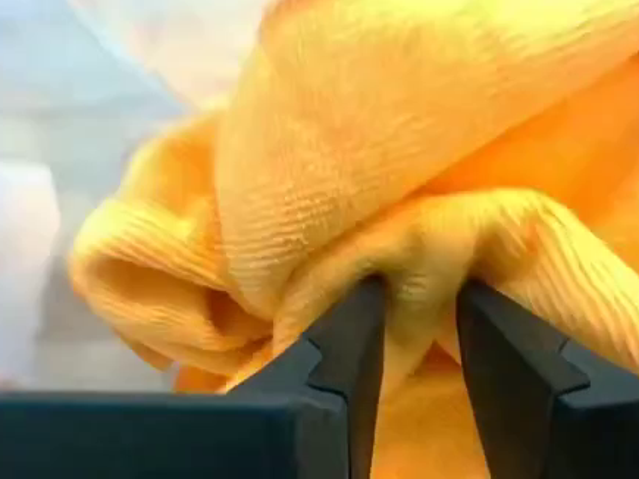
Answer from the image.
To aim at the orange towel located at column 467, row 171, where should the TCP go, across and up or down (inches)?

right: 0.3 in, up: 1.2 in

